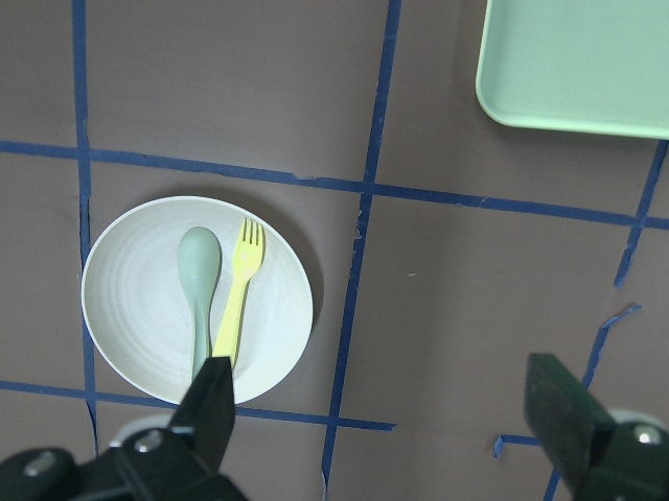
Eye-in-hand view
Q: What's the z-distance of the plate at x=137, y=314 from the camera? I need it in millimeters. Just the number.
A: 447
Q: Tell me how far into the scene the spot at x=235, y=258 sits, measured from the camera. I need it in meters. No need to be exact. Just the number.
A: 0.43
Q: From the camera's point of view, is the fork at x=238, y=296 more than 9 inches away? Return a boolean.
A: true
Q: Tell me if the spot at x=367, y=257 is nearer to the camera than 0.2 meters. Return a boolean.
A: false
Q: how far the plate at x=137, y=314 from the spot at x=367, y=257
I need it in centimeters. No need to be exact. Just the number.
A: 22
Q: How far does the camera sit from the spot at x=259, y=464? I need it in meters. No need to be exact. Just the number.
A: 0.50
